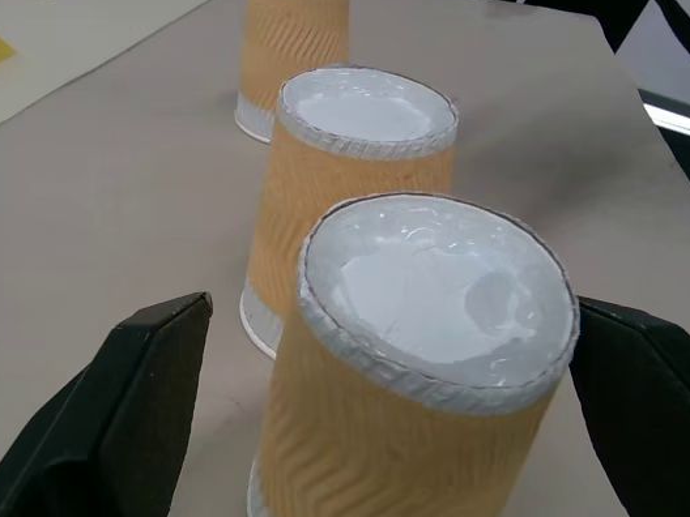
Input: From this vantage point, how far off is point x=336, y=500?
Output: 0.096 metres.
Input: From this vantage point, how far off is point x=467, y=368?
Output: 0.079 metres.
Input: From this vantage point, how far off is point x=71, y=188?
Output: 0.240 metres.
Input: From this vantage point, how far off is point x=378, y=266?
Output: 0.096 metres.
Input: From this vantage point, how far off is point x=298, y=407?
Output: 0.096 metres.
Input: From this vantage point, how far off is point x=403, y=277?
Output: 0.094 metres.
